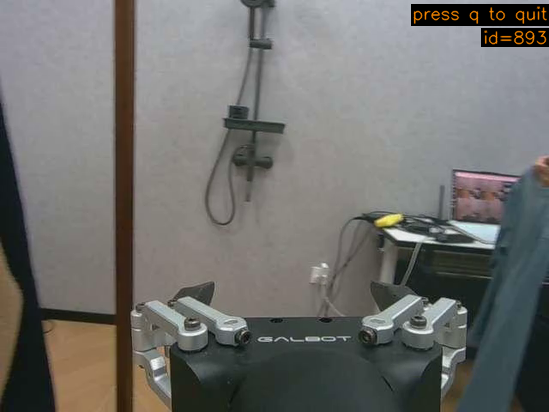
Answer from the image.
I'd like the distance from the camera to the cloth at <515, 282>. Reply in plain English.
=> Looking through the camera, the cloth at <515, 282> is about 87 centimetres away.
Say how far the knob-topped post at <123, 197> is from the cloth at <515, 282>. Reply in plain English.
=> The distance from the knob-topped post at <123, 197> to the cloth at <515, 282> is 103 centimetres.
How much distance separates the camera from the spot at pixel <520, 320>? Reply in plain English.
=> In camera coordinates, the spot at pixel <520, 320> has a depth of 86 centimetres.
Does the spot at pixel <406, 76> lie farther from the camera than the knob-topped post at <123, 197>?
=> yes
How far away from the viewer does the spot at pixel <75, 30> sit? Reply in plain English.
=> The camera is separated from the spot at pixel <75, 30> by 156 centimetres.
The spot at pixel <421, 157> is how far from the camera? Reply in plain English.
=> The spot at pixel <421, 157> lies at roughly 162 centimetres from the camera.
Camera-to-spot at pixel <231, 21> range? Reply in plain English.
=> The spot at pixel <231, 21> sits 153 centimetres from the camera.
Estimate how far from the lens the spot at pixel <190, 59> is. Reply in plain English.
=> The camera sees the spot at pixel <190, 59> at a depth of 156 centimetres.
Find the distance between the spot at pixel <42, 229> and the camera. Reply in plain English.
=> Looking through the camera, the spot at pixel <42, 229> is about 173 centimetres away.
